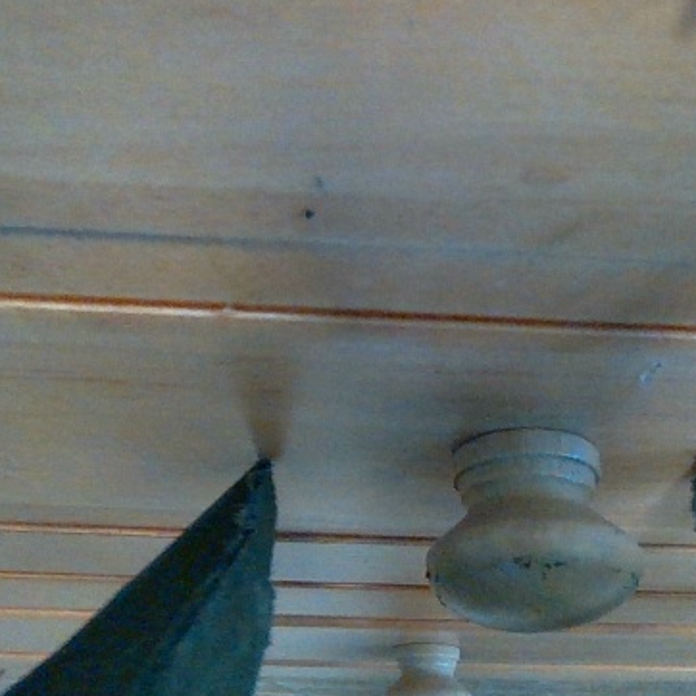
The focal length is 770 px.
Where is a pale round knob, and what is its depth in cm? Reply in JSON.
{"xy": [531, 535], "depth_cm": 8.3}
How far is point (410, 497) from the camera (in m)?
0.109
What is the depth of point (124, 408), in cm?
8.5
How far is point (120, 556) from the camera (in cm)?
13.5
